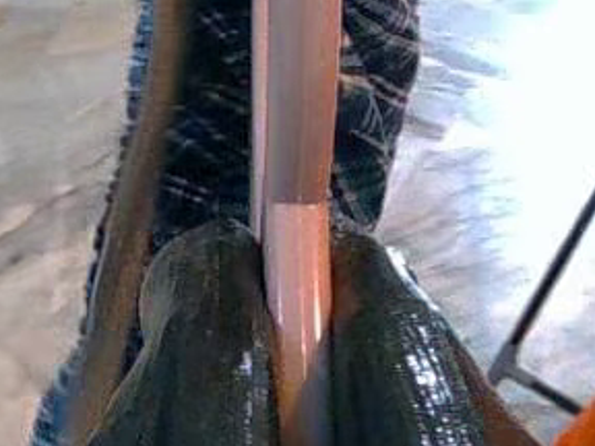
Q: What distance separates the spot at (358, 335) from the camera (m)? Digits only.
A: 0.072
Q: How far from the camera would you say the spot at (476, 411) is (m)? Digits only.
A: 0.065
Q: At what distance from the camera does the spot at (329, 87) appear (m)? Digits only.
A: 0.079
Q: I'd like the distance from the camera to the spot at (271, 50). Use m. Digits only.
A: 0.080
